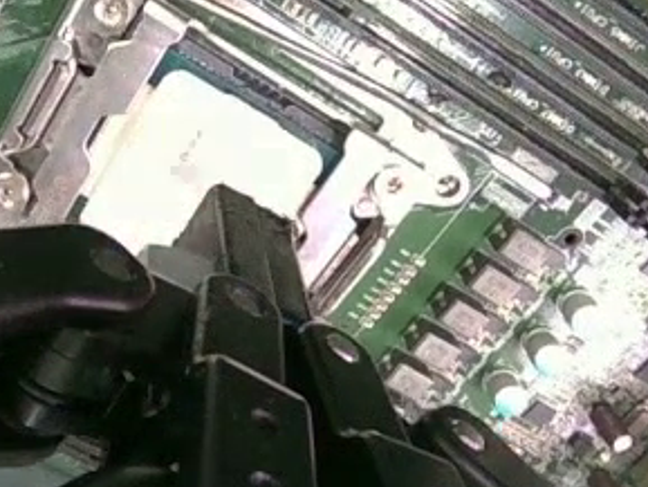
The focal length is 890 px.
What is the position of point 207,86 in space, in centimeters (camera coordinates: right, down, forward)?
(-2.4, -3.2, 18.1)

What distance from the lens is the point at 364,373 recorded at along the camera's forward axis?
0.406 ft

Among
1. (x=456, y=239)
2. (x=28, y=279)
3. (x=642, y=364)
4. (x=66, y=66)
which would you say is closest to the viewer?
(x=28, y=279)

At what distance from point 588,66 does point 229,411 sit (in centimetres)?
13.4

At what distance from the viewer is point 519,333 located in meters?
0.23

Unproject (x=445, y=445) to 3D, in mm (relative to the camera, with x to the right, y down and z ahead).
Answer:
(15, 26, 118)

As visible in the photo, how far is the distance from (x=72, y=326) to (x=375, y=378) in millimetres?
45

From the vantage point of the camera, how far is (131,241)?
0.19 meters

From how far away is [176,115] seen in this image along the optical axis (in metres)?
0.18

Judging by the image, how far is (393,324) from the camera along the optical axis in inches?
8.67

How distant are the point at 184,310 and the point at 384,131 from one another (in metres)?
0.09

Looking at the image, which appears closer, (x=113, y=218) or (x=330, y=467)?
(x=330, y=467)

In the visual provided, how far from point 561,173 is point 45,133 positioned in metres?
0.11

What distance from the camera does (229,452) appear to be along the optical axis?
8.3cm

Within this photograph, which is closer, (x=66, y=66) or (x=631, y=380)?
(x=66, y=66)

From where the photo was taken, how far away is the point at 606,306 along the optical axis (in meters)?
0.22

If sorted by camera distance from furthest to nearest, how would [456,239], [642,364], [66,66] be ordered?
[642,364], [456,239], [66,66]

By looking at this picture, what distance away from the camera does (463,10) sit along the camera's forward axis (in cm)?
18.7

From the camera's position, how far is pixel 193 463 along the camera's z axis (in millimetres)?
82

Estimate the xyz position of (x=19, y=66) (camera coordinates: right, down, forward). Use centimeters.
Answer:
(-6.4, -3.8, 18.2)

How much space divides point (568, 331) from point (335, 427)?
13.0 cm

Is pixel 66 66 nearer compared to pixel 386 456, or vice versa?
pixel 386 456

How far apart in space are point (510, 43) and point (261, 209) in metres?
0.07
